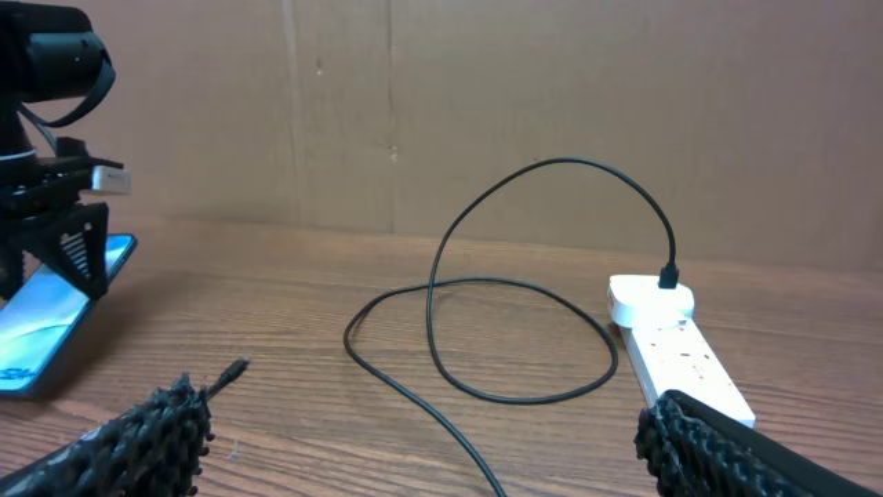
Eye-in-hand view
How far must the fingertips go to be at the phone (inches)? 16.2
